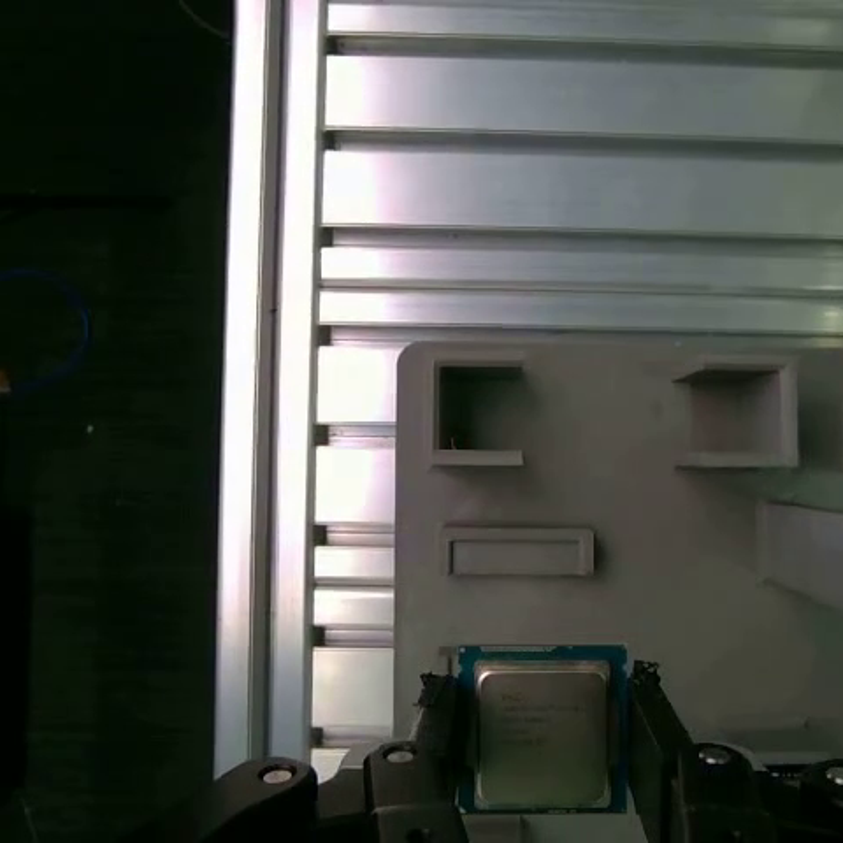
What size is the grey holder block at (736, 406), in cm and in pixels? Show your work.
True size ≈ 3.9 cm
Edges: (736, 355), (738, 467)
Size in pixels = √((738 - 736)² + (467 - 355)²) = 112 px
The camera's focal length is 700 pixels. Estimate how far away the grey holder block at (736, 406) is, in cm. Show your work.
Distance from the camera = focal length × true size / size in pixels = 700 × 3.9 / 112 = 24.4 cm
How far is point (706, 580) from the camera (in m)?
0.271
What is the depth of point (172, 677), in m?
1.091
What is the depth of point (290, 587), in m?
0.275
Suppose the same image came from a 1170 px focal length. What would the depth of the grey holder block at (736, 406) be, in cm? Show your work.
Distance from the camera = focal length × true size / size in pixels = 1170 × 3.9 / 112 = 40.7 cm
